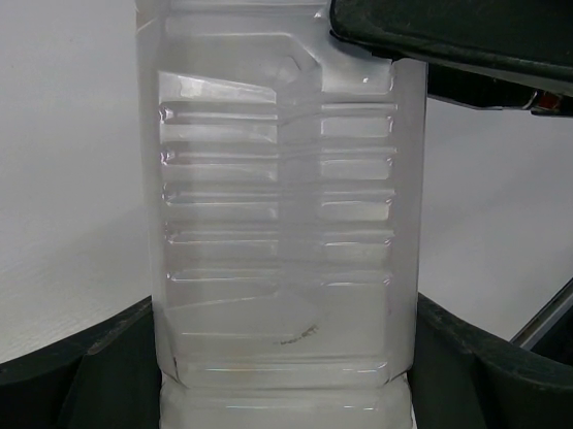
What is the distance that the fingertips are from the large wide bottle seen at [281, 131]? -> 66 mm
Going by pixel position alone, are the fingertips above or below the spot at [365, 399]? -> above
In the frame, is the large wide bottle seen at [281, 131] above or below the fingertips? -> above
